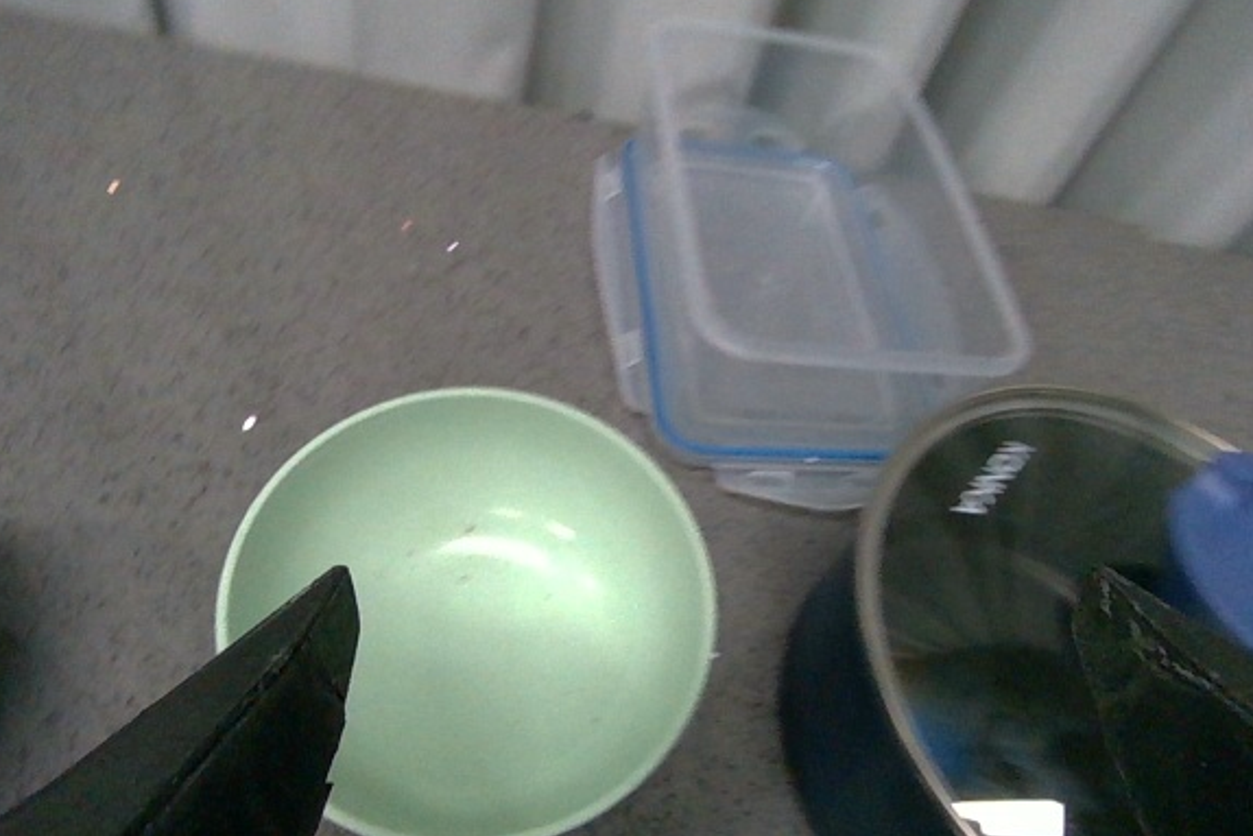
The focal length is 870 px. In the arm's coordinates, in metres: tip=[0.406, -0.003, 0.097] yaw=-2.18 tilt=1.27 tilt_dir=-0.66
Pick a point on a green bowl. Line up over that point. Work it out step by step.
Green bowl: at (466, 614)
Where the gripper would land: below the picture
Gap right in the picture: about -0.032 m
Gap up in the picture: about 0.088 m
Picture right, in the arm's axes = (cos(yaw), sin(yaw)) = (cos(-2.18), sin(-2.18)) = (-0.572, -0.820)
Picture up, in the arm's axes = (-sin(yaw), cos(yaw)) = (0.820, -0.572)
Move = gap right * picture right + gap up * picture up = -0.032 * (-0.572, -0.820) + 0.088 * (0.820, -0.572) = (0.090, -0.024) m
Target = tip + move = (0.406, -0.003) + (0.090, -0.024) = (0.496, -0.027) m
Distance to move = sqrt(0.090^2 + (-0.024)^2) = 0.093 m
Already lined up (within 0.02 m)? 0.093 >= 0.02, so no
